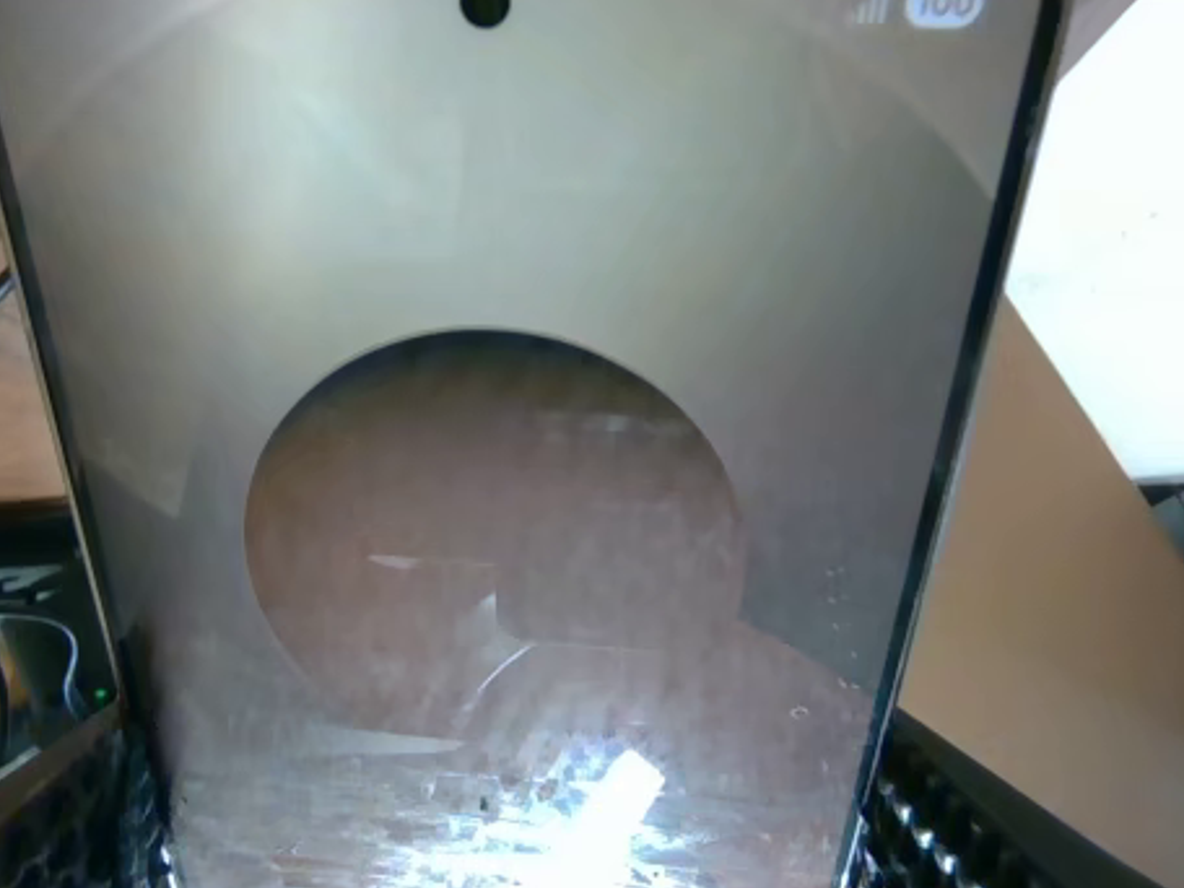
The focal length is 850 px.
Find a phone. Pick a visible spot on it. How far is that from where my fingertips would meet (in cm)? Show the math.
Where the fingertips would meet: pixel (517, 749), depth ≈ 9.5 cm
Phone: pixel (510, 258), depth ≈ 6.7 cm
Ahead = object depth - fingertip depth = 6.7 - 9.5 = -2.8 cm
Right of the fingertips ≈ 0.0 cm
Down from the fingertips ≈ -4.9 cm
Straight-line distance = √(ahead² + right² + down²) = √((-2.8)² + 0.0² + (-4.9)²) = 5.6 cm
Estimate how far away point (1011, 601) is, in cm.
87.5
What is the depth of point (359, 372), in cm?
7.2
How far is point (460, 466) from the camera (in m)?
0.075
